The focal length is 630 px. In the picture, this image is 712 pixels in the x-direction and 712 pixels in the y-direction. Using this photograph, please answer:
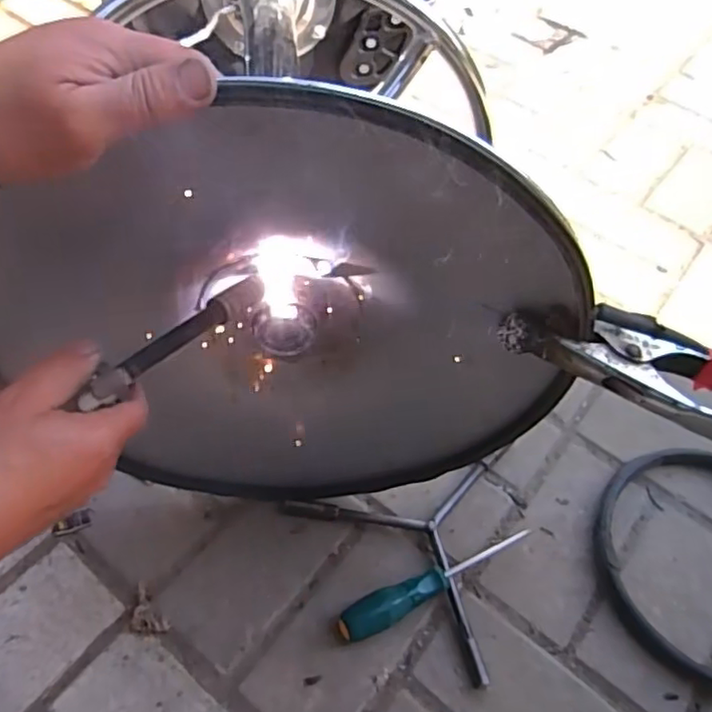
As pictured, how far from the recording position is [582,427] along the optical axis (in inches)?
26.36

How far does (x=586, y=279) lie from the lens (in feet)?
1.188

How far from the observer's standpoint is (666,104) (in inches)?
41.11

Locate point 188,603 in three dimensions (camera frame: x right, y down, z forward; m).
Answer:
(-0.142, 0.209, 0.532)

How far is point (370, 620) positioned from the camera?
51.2 centimetres

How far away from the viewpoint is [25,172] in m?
0.263

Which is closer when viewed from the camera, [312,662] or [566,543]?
[312,662]

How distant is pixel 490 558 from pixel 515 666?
8.9cm

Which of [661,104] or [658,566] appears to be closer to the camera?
[658,566]

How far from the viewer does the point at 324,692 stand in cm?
50.1

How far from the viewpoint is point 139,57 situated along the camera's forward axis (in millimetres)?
257

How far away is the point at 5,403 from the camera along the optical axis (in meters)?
0.307

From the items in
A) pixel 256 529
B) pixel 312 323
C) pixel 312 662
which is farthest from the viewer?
pixel 256 529

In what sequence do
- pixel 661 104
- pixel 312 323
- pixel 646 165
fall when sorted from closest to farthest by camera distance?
pixel 312 323 → pixel 646 165 → pixel 661 104

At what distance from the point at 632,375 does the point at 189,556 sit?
39.1cm

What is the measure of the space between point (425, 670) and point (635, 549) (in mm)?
229

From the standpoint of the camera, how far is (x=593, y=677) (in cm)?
52.3

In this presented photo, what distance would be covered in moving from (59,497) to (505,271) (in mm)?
274

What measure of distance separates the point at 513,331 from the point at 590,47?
95.8 cm

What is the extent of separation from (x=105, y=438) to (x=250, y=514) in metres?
0.277

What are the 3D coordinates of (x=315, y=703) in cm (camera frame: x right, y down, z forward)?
(-3.2, 27.1, 49.6)

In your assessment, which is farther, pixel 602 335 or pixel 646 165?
pixel 646 165

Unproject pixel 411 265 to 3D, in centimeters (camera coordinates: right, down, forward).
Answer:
(3.4, -5.6, 39.3)
